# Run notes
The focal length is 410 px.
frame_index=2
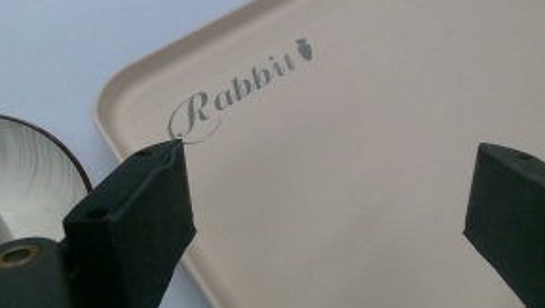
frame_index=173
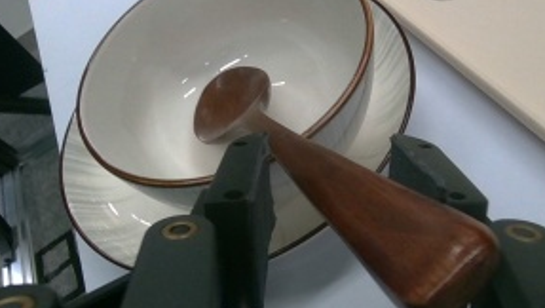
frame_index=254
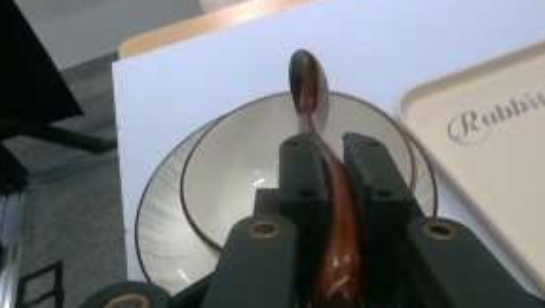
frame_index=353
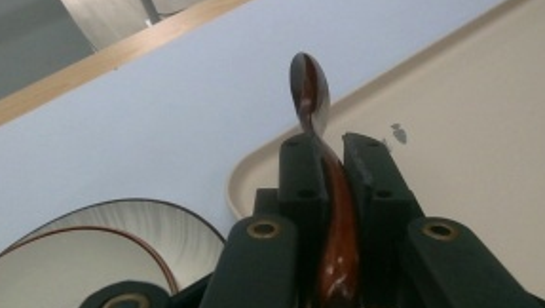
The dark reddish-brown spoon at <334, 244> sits 8 cm from the camera.
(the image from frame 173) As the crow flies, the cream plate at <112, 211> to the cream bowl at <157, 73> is 7 cm.
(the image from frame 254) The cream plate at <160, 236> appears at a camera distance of 25 cm.
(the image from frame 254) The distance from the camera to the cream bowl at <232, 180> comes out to 25 cm.
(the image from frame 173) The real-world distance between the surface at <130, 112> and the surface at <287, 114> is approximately 7 cm.
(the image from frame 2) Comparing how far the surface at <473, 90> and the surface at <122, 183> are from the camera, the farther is the surface at <473, 90>.
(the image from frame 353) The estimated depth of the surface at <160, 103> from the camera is 38 cm.
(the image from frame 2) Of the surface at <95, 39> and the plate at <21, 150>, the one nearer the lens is the plate at <21, 150>.
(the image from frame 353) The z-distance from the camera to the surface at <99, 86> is 42 cm.
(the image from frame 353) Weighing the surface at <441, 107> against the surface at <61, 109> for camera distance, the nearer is the surface at <441, 107>.
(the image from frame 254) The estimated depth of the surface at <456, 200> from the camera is 26 cm.
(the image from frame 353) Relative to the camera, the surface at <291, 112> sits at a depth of 33 cm.
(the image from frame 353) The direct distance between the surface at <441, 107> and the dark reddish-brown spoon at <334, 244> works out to 24 cm.
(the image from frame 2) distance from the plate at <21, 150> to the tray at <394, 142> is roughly 18 cm
